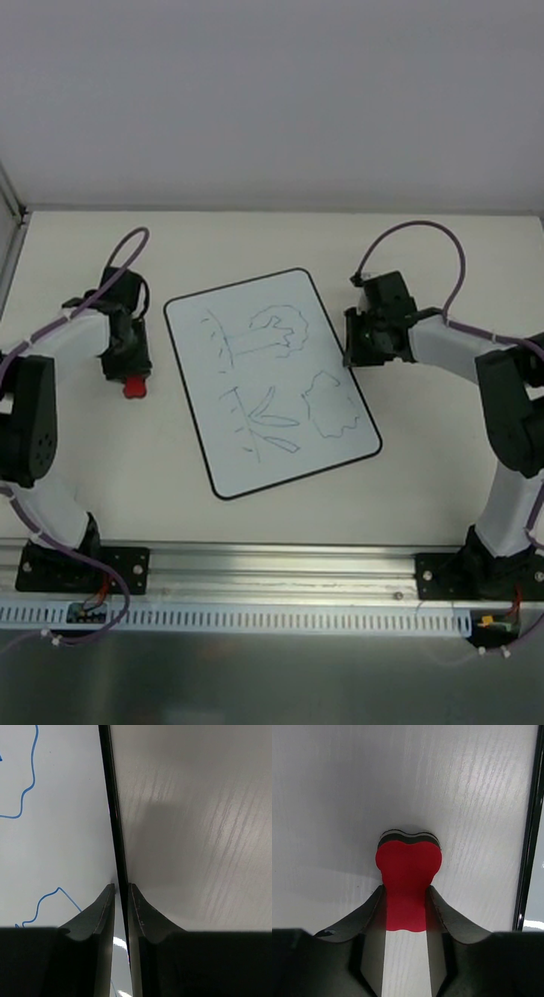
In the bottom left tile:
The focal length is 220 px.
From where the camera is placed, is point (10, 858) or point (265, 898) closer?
point (265, 898)

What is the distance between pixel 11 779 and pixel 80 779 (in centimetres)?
5.3

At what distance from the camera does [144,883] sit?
0.155m

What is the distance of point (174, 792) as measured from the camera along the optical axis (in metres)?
0.133

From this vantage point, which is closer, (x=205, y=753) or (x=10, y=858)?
(x=205, y=753)

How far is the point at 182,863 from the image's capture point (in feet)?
0.476

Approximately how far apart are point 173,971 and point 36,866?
0.156 meters

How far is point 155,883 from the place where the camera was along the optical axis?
0.503 feet

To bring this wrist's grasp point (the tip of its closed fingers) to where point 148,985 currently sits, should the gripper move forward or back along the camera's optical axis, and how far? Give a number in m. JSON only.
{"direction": "back", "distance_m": 0.087}

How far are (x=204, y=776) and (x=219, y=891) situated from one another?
0.072 m

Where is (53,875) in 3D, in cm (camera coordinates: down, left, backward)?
(1.1, 6.4, -16.8)

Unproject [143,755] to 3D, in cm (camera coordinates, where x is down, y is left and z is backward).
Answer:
(-6.2, -0.4, -13.0)

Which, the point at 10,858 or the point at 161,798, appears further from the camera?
the point at 10,858

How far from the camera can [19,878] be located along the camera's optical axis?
0.575 feet

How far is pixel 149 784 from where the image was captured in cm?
13.5

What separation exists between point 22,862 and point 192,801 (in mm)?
134

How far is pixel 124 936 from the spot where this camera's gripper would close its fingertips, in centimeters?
4.6

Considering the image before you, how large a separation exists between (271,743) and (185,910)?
107 millimetres

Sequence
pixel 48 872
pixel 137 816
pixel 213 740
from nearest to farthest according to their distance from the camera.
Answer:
pixel 213 740
pixel 137 816
pixel 48 872

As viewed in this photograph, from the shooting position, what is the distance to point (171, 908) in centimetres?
15.7

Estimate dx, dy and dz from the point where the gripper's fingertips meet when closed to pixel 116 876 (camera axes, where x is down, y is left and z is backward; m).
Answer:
(-0.009, 0.003, -0.009)

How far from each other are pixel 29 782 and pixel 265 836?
0.508ft

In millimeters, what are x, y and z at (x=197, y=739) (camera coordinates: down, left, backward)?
(-66, -33, -123)

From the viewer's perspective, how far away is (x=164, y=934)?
7.1 cm

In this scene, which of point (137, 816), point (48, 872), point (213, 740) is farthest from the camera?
point (48, 872)

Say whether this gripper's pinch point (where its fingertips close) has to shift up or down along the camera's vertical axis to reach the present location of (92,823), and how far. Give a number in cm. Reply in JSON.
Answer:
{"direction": "up", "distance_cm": 4.5}

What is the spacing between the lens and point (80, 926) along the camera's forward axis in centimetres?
7.8
